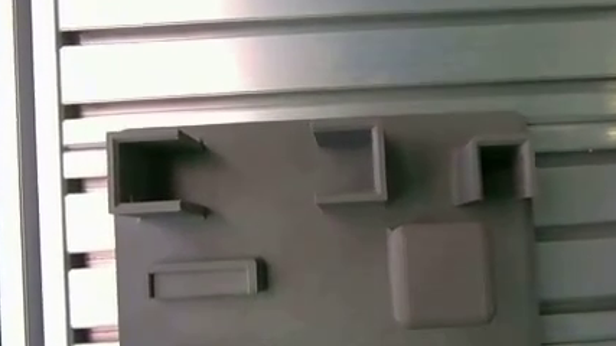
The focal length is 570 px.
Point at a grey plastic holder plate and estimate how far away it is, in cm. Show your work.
Pixel: (292, 335)
Endpoints: (122, 329), (535, 309)
Apparent span = √((535 - 122)² + (329 - 309)²) = 413 px
True span ≈ 21.5 cm
Depth = focal length × true span / apparent span = 570 × 21.5 / 413 = 29.7 cm
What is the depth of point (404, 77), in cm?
30.6
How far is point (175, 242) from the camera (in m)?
0.29
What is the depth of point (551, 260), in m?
0.31
